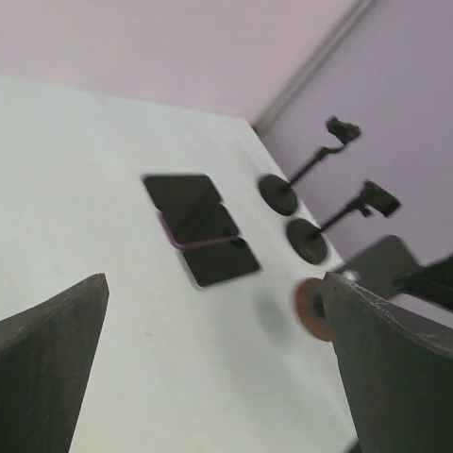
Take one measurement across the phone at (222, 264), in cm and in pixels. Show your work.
Physical size ≈ 6.5 cm
Endpoints: (216, 243), (227, 280)
Apparent size = √((227 - 216)² + (280 - 243)²) = 39 px
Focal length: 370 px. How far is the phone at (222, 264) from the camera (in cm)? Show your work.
Distance from the camera = focal length · physical size / apparent size = 370 · 6.5 / 39 = 61.7 cm
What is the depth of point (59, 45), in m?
0.567
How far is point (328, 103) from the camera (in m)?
0.885
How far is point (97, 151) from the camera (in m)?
0.596
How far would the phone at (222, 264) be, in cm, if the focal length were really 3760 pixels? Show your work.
Distance from the camera = focal length · physical size / apparent size = 3760 · 6.5 / 39 = 626.7 cm
